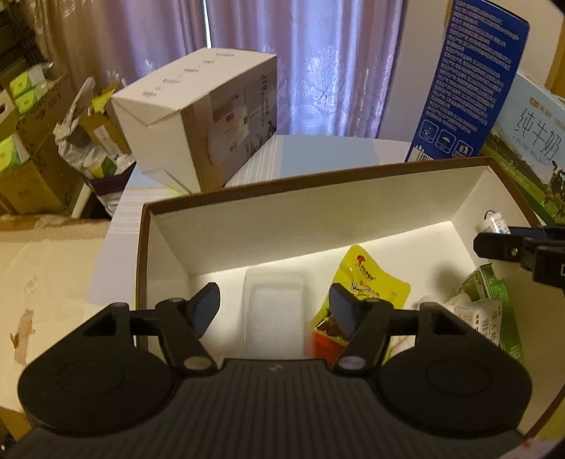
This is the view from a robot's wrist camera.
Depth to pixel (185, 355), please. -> 2.5 in
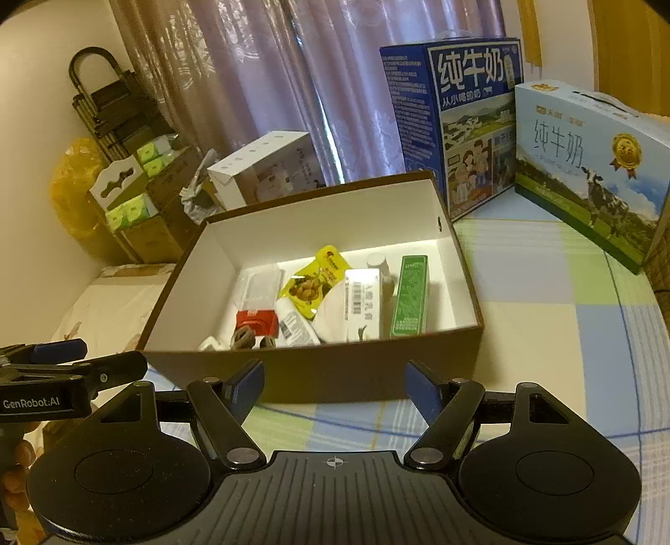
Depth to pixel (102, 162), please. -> 43.8 in
